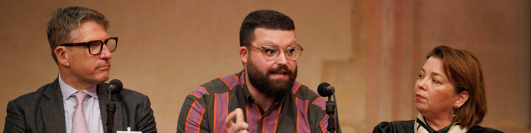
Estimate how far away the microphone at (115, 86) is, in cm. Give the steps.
Edge pixels: (108, 87), (123, 87)
Physical size parallel to the image plane ≈ 7.8 cm
Size in the image = 123 - 108 = 15 px
Focal length ≈ 790 px
Depth = focal length × physical size / size in the image = 790 × 7.8 / 15 = 410.8 cm
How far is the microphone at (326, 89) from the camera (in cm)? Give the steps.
Edge pixels: (317, 89), (335, 89)
Physical size parallel to the image plane ≈ 9.4 cm
Size in the image = 335 - 317 = 18 px
Depth = focal length × physical size / size in the image = 790 × 9.4 / 18 = 412.6 cm
